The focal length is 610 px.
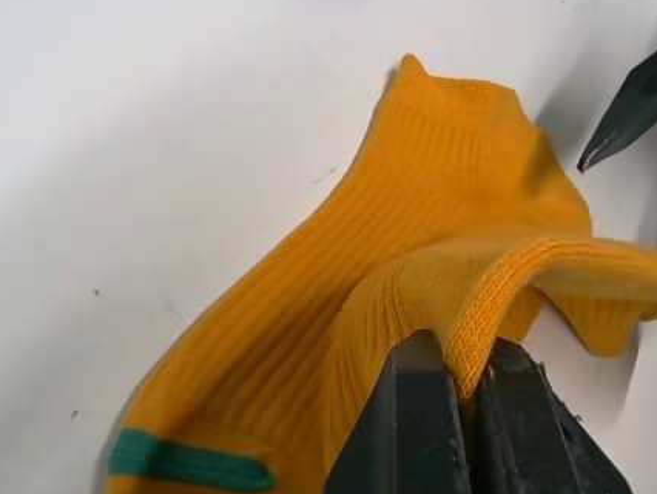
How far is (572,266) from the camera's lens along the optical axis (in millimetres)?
97

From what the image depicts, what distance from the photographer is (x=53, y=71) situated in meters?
0.179

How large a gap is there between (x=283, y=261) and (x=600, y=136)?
0.118 meters

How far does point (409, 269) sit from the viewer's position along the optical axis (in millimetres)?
124

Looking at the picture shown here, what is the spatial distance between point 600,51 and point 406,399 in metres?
0.308

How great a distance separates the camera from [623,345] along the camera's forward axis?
0.204 m

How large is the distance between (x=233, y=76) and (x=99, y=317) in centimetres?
9.4

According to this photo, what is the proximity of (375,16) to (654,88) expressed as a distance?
0.112m

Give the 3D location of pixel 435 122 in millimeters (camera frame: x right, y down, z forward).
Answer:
(39, -45, 222)

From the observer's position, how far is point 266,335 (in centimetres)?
15.5

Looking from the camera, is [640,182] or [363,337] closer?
[363,337]

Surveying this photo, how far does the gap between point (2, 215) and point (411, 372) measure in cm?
12.0

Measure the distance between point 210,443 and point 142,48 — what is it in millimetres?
123

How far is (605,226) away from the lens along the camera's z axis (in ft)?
0.813

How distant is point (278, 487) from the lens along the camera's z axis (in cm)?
13.9

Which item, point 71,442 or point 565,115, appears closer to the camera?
point 71,442

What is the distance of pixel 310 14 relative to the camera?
235 mm

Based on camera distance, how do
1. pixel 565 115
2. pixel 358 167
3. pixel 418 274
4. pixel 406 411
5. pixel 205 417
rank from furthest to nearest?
pixel 565 115 → pixel 358 167 → pixel 205 417 → pixel 418 274 → pixel 406 411

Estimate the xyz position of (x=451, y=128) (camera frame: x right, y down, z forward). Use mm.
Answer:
(45, -43, 223)

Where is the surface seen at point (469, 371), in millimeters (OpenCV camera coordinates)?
(18, 16, 76)

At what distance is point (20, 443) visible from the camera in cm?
12.9

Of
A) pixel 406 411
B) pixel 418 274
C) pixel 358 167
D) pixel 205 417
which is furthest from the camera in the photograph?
pixel 358 167

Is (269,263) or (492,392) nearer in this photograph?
(492,392)
